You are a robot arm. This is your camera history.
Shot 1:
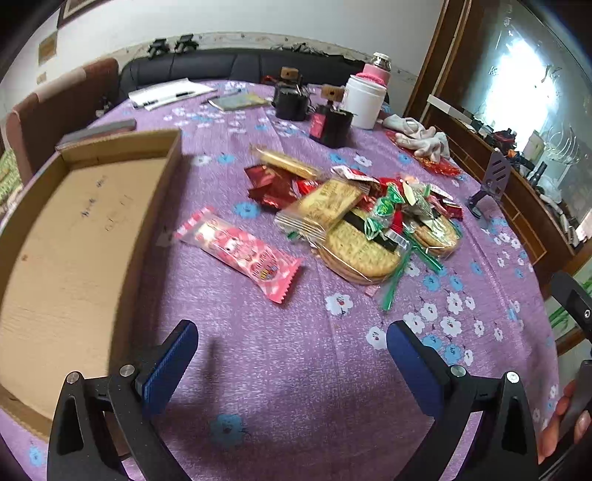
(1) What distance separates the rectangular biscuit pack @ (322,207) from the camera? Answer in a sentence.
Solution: The range from the camera to the rectangular biscuit pack @ (322,207) is 18.2 cm.
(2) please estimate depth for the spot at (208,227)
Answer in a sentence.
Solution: From where the picture was taken, the spot at (208,227) is about 15.8 cm away.
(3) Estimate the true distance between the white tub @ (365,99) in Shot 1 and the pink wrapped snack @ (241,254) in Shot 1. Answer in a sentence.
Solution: A straight line from the white tub @ (365,99) in Shot 1 to the pink wrapped snack @ (241,254) in Shot 1 would be 41.4 cm long.
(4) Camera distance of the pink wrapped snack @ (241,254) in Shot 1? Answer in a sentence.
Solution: From the lens, the pink wrapped snack @ (241,254) in Shot 1 is about 14.9 cm away.
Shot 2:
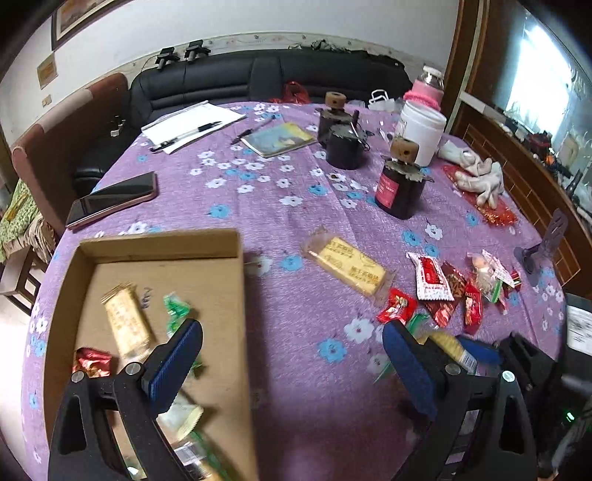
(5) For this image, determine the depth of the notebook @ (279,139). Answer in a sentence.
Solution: The camera is separated from the notebook @ (279,139) by 35.6 cm.
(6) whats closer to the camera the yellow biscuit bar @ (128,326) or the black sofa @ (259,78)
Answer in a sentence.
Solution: For the yellow biscuit bar @ (128,326) versus the black sofa @ (259,78), closer to the camera is the yellow biscuit bar.
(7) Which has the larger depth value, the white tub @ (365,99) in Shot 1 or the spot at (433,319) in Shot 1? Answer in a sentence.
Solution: Between the white tub @ (365,99) in Shot 1 and the spot at (433,319) in Shot 1, the object deeper in the scene is the white tub @ (365,99) in Shot 1.
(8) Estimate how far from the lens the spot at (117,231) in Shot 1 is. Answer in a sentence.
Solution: The spot at (117,231) in Shot 1 has a depth from the camera of 15.4 cm.
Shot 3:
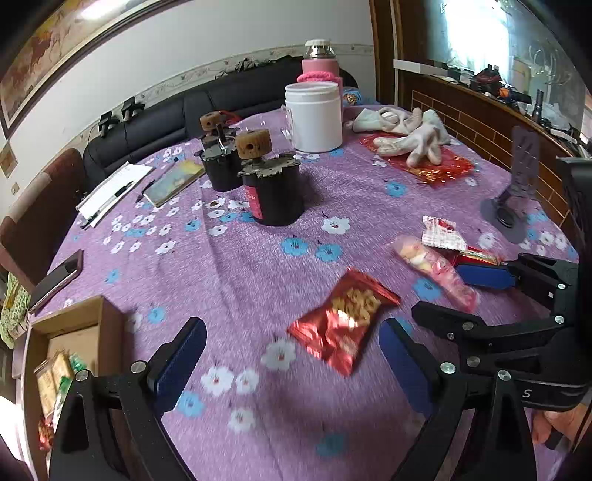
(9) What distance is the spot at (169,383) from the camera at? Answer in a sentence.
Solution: Measured from the camera, the spot at (169,383) is 6.7 cm away.
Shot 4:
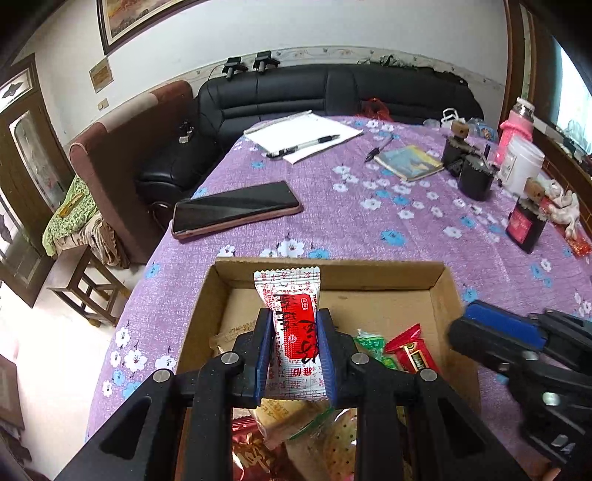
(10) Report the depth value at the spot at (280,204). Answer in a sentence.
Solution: The spot at (280,204) lies at roughly 27.2 cm from the camera.
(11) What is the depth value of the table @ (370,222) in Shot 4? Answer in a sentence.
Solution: From where the picture was taken, the table @ (370,222) in Shot 4 is about 25.2 cm away.
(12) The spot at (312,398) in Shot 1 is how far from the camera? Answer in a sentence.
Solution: The spot at (312,398) in Shot 1 has a depth from the camera of 11.6 cm.
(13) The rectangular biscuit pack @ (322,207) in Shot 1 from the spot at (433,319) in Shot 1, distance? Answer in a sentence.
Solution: Taking depth into account, the rectangular biscuit pack @ (322,207) in Shot 1 and the spot at (433,319) in Shot 1 are 13.8 cm apart.
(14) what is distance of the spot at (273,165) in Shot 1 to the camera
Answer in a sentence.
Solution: The range from the camera to the spot at (273,165) in Shot 1 is 23.7 cm.
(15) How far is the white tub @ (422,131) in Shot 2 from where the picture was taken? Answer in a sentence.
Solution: The white tub @ (422,131) in Shot 2 sits 29.5 cm from the camera.
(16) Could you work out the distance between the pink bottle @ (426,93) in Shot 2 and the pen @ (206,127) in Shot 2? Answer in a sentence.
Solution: In the real scene, the pink bottle @ (426,93) in Shot 2 and the pen @ (206,127) in Shot 2 are separated by 45.5 cm, point to point.
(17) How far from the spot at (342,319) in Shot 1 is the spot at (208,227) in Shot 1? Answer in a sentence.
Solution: The spot at (342,319) in Shot 1 lies at a distance from the spot at (208,227) in Shot 1 of about 11.6 cm.
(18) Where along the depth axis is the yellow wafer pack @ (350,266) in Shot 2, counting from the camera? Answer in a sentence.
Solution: The depth at the yellow wafer pack @ (350,266) in Shot 2 is 21.1 cm.
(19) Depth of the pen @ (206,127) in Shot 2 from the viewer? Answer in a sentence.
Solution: From the lens, the pen @ (206,127) in Shot 2 is about 38.5 cm away.
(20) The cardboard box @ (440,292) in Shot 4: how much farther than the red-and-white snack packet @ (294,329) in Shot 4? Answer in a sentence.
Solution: Depth-wise, the cardboard box @ (440,292) in Shot 4 exceeds the red-and-white snack packet @ (294,329) in Shot 4 by 6.0 cm.
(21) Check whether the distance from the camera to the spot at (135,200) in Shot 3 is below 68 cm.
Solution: Yes.
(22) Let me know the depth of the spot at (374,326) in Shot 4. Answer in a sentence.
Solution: The distance between the lens and the spot at (374,326) in Shot 4 is 17.3 cm.
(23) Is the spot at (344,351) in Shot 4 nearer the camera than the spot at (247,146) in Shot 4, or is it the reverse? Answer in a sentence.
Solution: Comparing the spot at (344,351) in Shot 4 and the spot at (247,146) in Shot 4, the smaller distance from the camera belongs to the spot at (344,351) in Shot 4.
